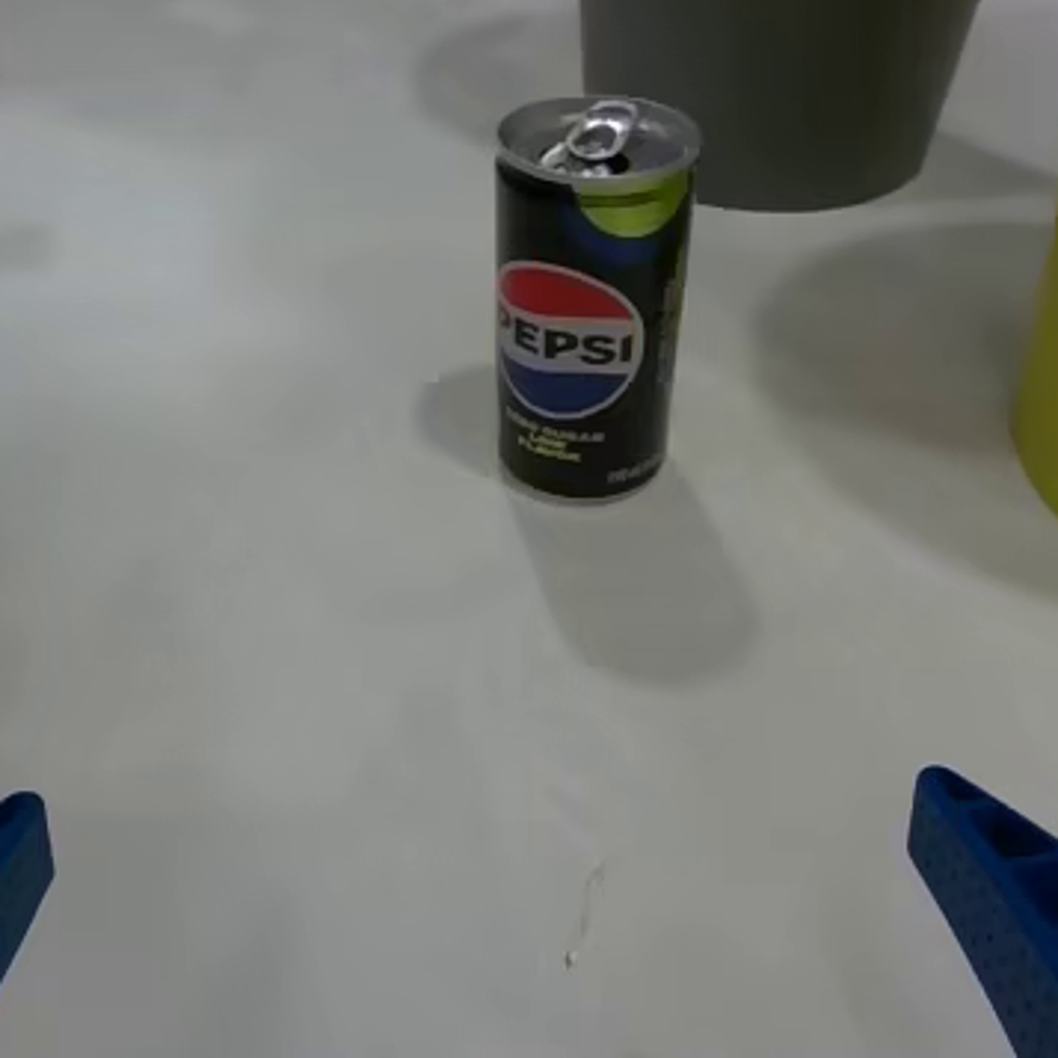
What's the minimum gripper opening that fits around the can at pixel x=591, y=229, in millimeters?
47 mm.
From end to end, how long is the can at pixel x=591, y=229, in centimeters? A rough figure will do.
11 cm.
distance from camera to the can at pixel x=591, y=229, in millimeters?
283 mm.
